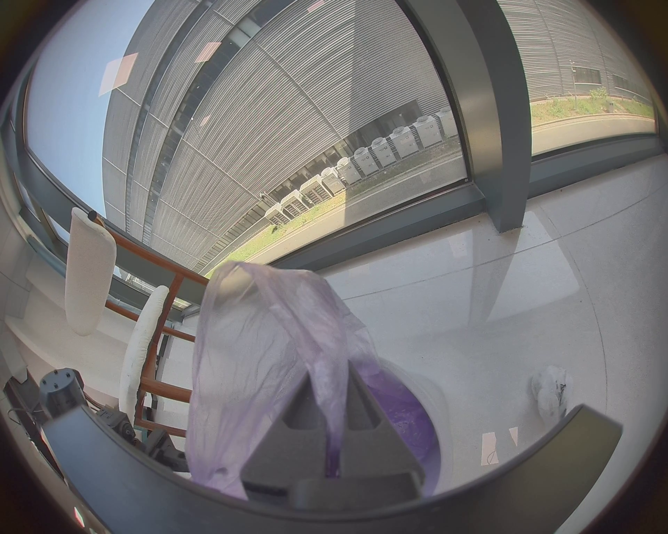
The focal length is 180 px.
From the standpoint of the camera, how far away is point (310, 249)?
0.652 meters

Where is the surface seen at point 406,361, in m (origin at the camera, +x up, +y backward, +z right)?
(-0.197, -0.339, 0.155)

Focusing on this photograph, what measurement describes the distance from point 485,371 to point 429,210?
38.4 cm

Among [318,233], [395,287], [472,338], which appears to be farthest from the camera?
[318,233]

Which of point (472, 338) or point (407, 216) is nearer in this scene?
point (472, 338)

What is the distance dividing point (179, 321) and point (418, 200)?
270.4cm

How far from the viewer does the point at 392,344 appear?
37.5 cm

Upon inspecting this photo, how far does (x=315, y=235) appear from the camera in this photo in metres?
0.630

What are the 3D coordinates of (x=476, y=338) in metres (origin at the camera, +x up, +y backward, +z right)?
(-0.135, -0.277, 0.275)

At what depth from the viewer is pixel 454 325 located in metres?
0.314

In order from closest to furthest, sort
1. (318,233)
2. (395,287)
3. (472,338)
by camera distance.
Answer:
(472,338) < (395,287) < (318,233)

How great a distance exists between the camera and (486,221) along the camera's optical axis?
35.1 centimetres

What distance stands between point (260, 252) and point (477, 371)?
2.586ft

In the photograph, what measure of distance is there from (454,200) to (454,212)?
32mm

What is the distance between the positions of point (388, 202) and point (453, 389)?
473 millimetres

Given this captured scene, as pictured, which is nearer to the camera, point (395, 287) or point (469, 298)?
point (469, 298)

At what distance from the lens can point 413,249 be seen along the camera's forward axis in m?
0.454

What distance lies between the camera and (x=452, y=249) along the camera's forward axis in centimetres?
38.5

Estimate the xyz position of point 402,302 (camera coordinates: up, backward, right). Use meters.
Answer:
(-0.082, -0.409, 0.165)

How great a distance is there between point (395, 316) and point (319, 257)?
312mm

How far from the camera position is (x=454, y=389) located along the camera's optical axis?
0.851ft

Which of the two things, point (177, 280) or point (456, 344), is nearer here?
point (456, 344)

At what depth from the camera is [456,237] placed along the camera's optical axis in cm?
38.9
